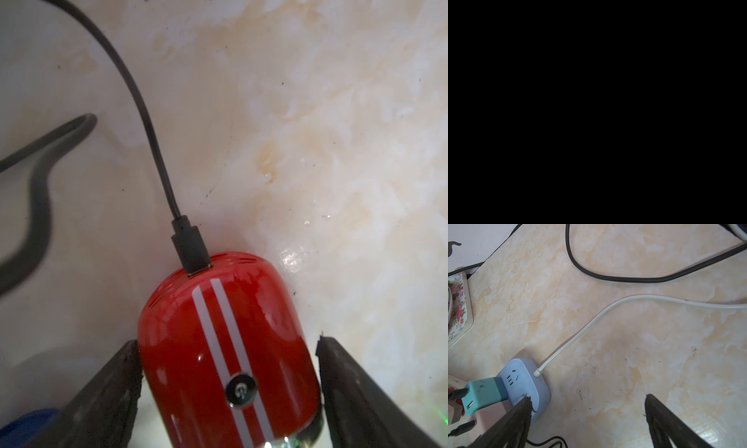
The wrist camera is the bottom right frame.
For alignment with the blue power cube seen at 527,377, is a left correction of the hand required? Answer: yep
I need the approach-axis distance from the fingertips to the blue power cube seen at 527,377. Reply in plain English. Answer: Projected onto the approach axis, the distance from the fingertips to the blue power cube seen at 527,377 comes to 8.7 centimetres.
